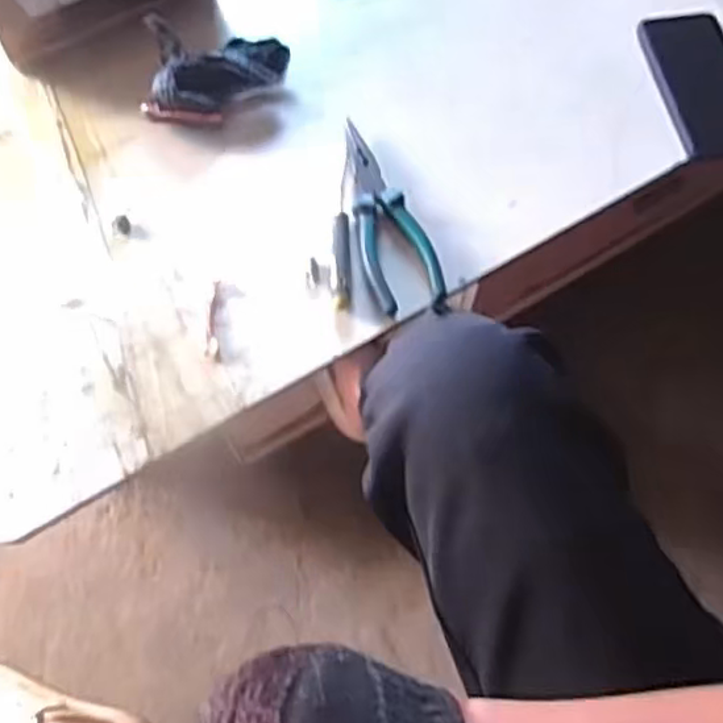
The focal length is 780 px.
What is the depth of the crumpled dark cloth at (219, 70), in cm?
70.6
